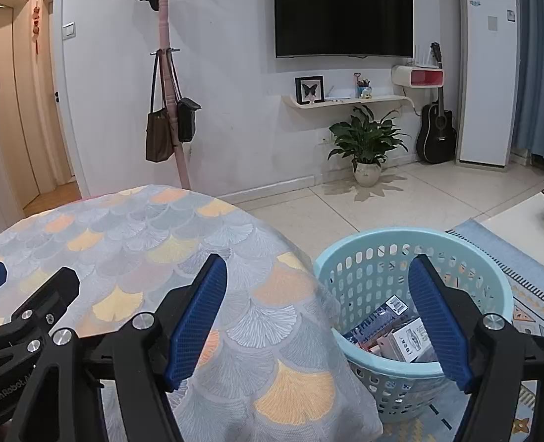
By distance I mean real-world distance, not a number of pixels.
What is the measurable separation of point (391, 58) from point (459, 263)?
2023 millimetres

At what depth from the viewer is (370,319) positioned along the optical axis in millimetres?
474

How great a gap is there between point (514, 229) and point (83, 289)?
1.098 meters

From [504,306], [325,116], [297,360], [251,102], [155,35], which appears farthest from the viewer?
[325,116]

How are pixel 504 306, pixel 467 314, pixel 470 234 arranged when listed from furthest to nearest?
1. pixel 470 234
2. pixel 504 306
3. pixel 467 314

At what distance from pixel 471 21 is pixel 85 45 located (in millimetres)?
2708

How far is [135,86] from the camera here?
1.505m

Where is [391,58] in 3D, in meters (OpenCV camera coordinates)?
(0.853, -1.189, 1.882)

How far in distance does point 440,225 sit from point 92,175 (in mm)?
2107

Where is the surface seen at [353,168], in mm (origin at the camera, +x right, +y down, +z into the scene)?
(560, -362, 2033)

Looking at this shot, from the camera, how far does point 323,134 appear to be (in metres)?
1.997

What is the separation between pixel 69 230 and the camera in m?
0.377

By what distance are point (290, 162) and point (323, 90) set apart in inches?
21.02

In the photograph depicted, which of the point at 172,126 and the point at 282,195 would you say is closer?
the point at 172,126

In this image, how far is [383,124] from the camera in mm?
1898

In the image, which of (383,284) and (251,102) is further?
(251,102)

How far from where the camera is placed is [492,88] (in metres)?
1.775

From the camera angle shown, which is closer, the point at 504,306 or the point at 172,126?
the point at 504,306

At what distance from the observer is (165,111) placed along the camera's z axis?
1.389 metres

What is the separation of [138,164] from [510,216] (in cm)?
189.4

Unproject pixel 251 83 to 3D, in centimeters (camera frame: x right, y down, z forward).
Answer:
(-14.0, -81.3, 170.5)

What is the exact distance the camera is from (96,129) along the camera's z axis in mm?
1544

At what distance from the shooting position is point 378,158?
6.292 ft
